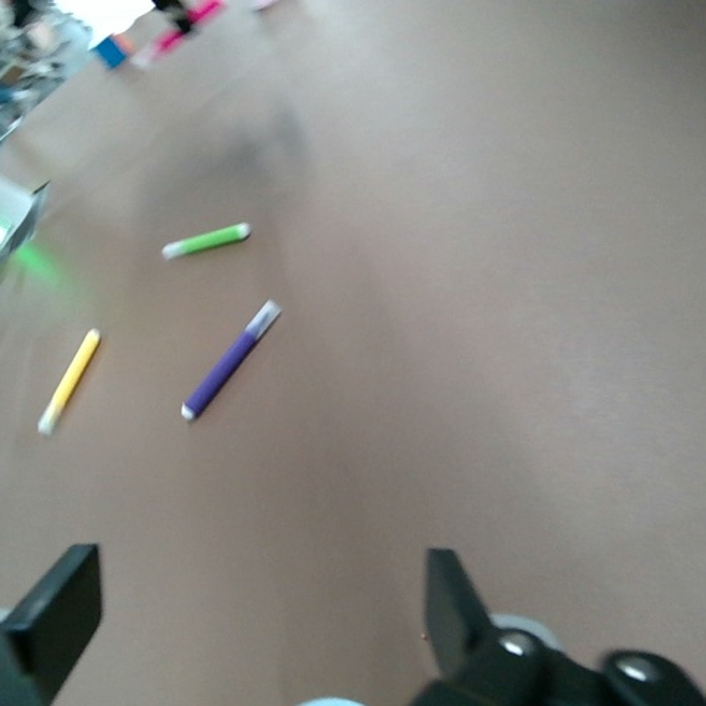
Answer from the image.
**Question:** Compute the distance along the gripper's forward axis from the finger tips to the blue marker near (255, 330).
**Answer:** About 14.9 inches.

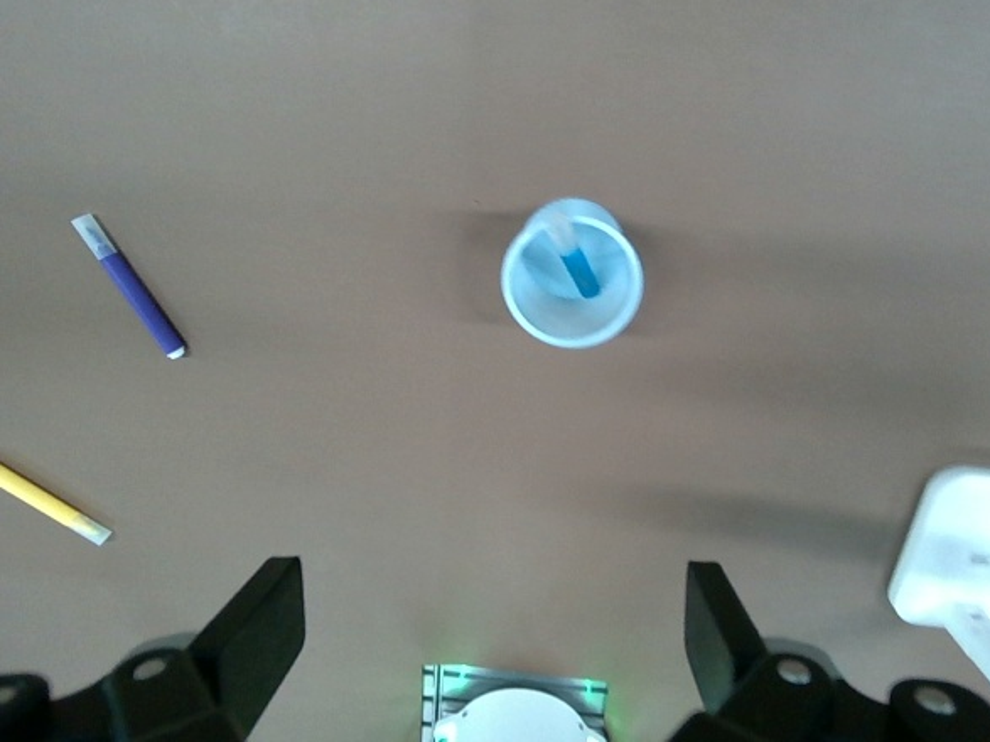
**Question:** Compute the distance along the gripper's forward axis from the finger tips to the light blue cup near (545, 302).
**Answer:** About 13.7 inches.

